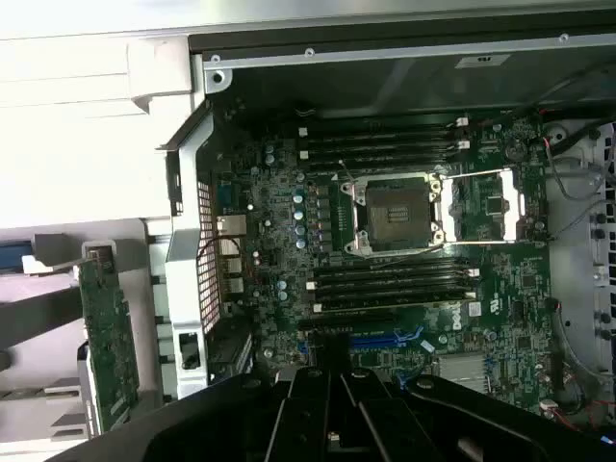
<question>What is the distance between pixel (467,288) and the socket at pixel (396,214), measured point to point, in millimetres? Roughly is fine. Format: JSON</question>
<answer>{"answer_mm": 95}</answer>
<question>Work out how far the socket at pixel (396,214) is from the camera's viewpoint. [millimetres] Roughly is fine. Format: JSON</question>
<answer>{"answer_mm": 350}</answer>
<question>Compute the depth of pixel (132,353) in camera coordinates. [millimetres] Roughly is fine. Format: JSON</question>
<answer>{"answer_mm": 348}</answer>
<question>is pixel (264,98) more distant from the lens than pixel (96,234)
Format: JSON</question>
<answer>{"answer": false}</answer>
